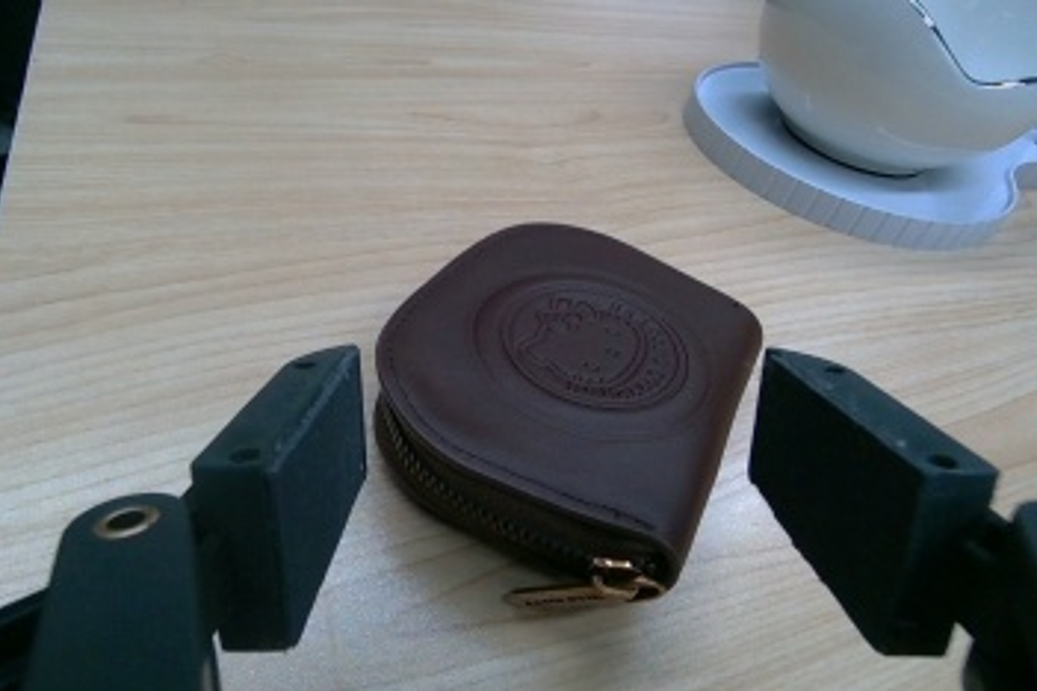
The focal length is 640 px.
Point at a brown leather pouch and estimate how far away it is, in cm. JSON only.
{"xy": [565, 355], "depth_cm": 16.0}
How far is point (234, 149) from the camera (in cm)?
25.3
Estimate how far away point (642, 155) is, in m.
0.309
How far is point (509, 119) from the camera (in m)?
0.311
